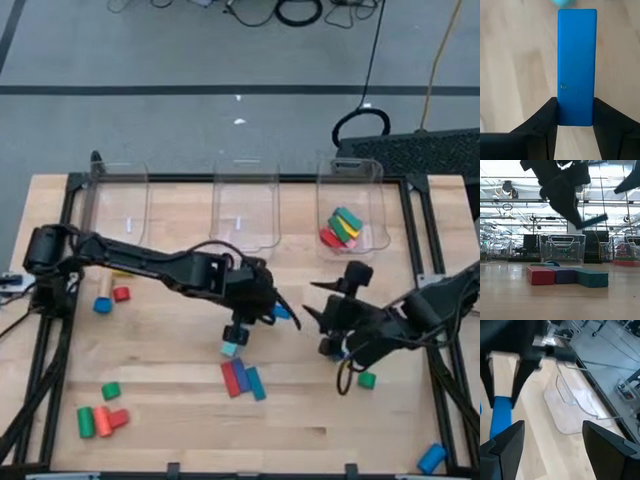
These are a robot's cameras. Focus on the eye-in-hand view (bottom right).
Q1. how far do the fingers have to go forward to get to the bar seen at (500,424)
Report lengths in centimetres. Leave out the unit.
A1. 5.4

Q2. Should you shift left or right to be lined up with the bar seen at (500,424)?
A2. left

